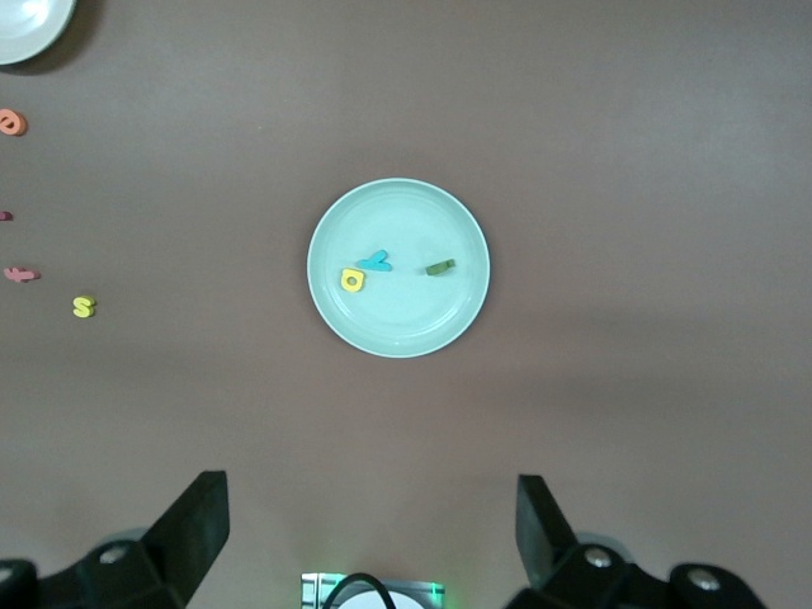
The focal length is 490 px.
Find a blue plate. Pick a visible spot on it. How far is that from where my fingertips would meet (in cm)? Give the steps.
Where the fingertips would meet: at (376, 485), depth ≈ 16.4 cm
Blue plate: at (407, 311), depth ≈ 56.7 cm
Forward = object depth − fingertip depth = 56.7 − 16.4 = 40.3 cm
Right of the fingertips ≈ 0.9 cm
Down from the fingertips ≈ -5.4 cm
Distance = √(forward² + right² + down²) = √(40.3² + 0.9² + (-5.4)²) = 40.7 cm
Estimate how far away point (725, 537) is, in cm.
63.6
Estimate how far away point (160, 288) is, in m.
0.572
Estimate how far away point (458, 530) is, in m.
0.644
